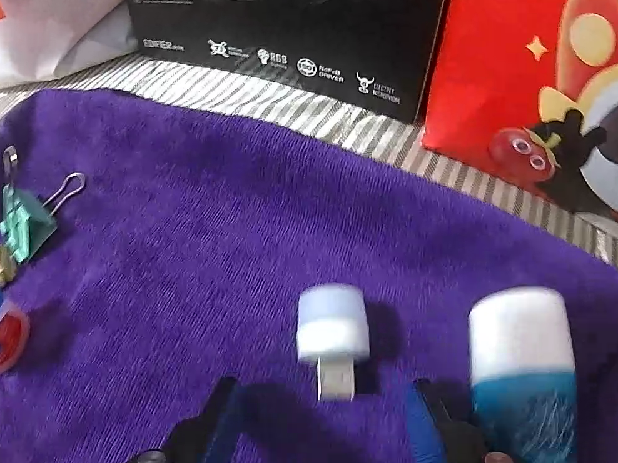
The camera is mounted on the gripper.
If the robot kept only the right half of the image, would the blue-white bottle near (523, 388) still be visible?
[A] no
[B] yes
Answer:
B
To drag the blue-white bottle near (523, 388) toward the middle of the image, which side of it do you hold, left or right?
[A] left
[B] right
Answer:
A
